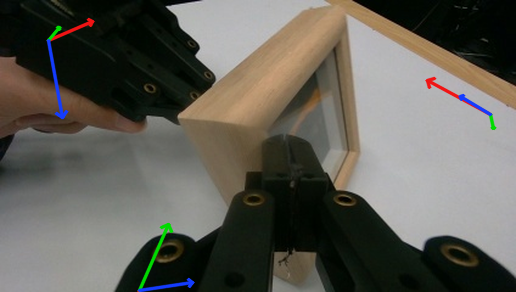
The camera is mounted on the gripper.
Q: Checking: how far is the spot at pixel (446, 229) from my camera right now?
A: 19.5 centimeters
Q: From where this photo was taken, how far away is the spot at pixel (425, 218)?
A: 20.0 centimeters
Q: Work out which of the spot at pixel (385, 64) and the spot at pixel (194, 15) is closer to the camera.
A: The spot at pixel (385, 64)
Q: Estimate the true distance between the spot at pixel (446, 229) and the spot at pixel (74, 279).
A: 25.4 centimeters
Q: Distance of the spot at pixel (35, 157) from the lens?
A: 21.5 centimeters
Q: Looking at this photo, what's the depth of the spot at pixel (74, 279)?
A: 16.0 centimeters
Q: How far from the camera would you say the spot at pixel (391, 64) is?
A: 34.0 centimeters
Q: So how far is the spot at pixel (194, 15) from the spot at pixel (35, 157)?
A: 29.3 centimeters
